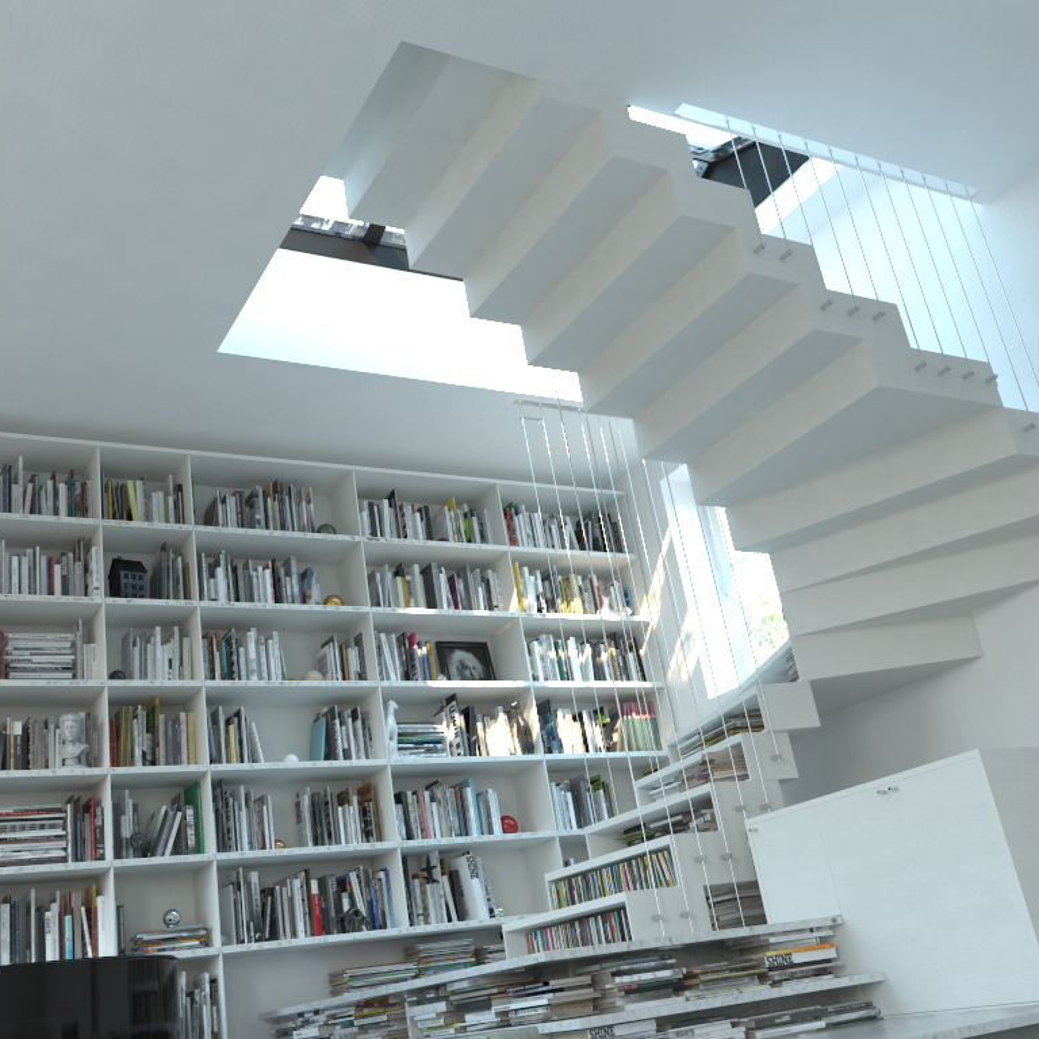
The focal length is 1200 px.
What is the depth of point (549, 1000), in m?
3.406
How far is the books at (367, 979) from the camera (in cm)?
523.3
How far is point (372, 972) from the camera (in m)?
5.240
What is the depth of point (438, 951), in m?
5.415
